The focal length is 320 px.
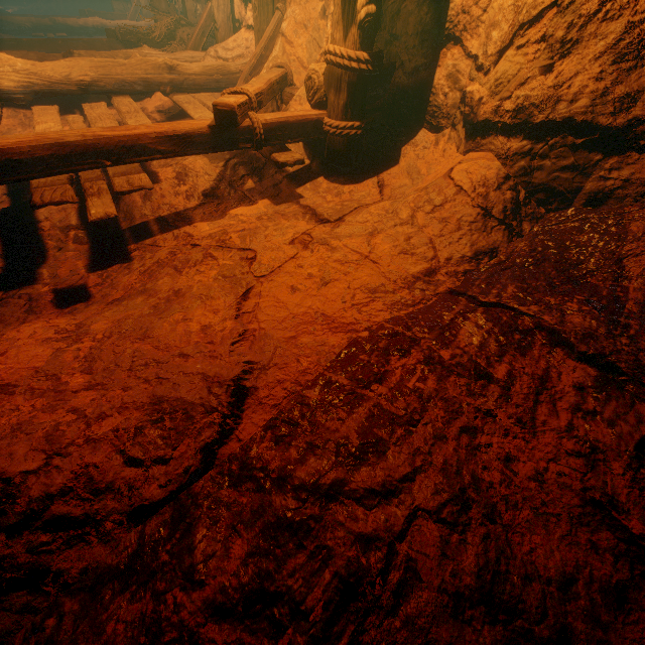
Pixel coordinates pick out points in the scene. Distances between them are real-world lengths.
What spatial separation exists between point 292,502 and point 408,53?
368cm

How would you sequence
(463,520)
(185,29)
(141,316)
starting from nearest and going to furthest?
(463,520)
(141,316)
(185,29)

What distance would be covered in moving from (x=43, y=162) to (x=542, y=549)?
132 inches

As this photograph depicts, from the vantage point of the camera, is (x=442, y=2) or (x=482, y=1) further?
(x=442, y=2)

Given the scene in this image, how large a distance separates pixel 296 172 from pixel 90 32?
9838 mm

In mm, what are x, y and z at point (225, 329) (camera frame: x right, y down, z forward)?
(-540, 36, 1792)

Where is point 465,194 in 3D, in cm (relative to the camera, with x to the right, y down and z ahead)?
(105, -95, 238)

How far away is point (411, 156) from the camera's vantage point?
3086 mm

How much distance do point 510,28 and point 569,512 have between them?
9.04 feet

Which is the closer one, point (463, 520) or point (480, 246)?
point (463, 520)

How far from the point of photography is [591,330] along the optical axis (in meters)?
1.62

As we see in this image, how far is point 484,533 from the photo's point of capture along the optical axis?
3.52 ft

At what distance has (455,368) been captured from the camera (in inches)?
59.3

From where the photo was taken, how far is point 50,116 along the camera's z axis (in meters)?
3.39

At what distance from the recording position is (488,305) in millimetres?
1852

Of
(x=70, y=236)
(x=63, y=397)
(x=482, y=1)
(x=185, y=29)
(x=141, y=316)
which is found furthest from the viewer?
(x=185, y=29)

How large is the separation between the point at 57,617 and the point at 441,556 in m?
1.16

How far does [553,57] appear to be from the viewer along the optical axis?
1931 mm

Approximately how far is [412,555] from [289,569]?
0.38 metres

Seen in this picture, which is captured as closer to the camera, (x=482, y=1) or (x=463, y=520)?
(x=463, y=520)

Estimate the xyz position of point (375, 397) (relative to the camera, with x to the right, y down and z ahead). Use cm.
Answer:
(22, 31, 135)

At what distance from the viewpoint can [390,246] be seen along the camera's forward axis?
230cm

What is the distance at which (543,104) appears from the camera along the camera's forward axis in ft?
6.73
